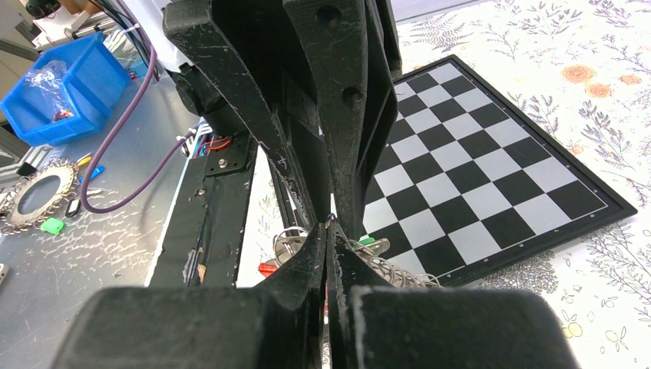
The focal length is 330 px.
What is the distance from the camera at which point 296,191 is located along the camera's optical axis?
0.16 m

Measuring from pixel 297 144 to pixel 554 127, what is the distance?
382mm

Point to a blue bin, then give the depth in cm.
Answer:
(61, 84), 63.0 cm

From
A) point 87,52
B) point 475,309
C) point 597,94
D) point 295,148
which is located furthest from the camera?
point 87,52

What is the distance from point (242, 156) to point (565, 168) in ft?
1.36

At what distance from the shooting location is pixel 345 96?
0.415ft

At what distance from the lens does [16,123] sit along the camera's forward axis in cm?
67.1

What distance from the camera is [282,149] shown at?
0.484 feet

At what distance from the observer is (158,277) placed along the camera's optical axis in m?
0.42

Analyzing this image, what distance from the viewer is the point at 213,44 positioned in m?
0.11

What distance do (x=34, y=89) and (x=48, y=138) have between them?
0.11 meters

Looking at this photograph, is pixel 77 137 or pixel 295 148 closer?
pixel 295 148

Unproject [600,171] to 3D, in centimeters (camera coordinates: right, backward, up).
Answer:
(28.9, -34.9, 1.8)

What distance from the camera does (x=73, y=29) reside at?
3.746 ft

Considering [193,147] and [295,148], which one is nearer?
[295,148]

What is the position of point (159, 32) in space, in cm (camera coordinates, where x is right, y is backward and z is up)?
(-20.4, -39.7, 18.7)

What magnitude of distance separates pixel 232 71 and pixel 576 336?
327 millimetres

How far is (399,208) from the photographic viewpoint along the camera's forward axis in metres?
0.36
